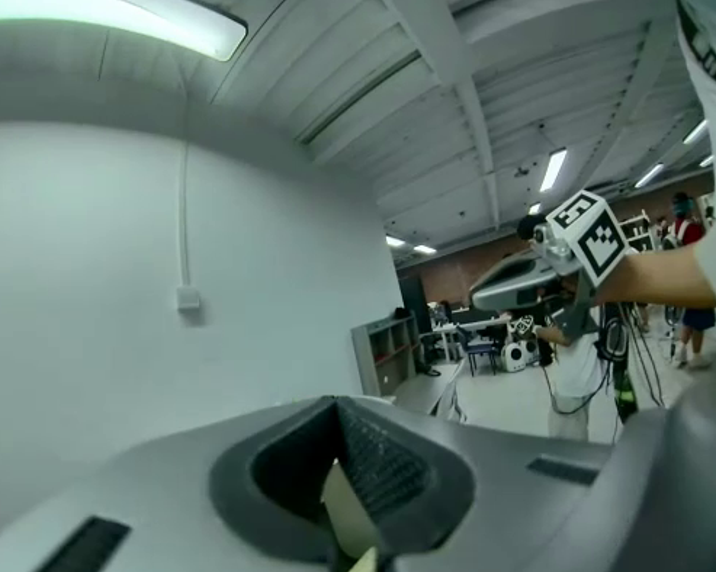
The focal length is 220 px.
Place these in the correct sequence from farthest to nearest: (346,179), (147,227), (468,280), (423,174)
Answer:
(468,280), (423,174), (346,179), (147,227)

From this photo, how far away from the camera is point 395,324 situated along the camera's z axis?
5.879 feet

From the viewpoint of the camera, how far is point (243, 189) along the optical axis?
1.061 m

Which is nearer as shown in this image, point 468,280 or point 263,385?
point 263,385

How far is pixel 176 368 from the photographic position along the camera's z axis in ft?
2.083

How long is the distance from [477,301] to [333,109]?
172.9 cm

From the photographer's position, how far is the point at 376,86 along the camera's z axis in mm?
1221

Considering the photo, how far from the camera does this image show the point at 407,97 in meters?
1.162

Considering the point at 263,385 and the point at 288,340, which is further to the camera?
the point at 288,340

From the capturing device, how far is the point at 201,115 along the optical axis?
89.1 cm

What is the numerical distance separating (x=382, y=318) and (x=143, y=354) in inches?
65.24

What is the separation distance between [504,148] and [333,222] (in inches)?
93.02

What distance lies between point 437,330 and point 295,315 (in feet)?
10.839

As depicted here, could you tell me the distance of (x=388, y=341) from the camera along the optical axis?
65.09 inches

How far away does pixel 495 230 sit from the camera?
4.431 m

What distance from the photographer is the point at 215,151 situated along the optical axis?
0.950 meters

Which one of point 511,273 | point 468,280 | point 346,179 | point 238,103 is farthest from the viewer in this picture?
point 468,280

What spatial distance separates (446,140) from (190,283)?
249.3 centimetres

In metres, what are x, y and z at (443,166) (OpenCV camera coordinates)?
(1.050, -1.438, 2.398)

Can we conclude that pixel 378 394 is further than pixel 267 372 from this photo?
Yes

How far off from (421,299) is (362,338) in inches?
49.32

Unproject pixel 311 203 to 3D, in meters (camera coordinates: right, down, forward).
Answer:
(-0.328, -0.595, 1.499)

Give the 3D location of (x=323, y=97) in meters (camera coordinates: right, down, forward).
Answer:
(-0.210, -1.288, 1.215)
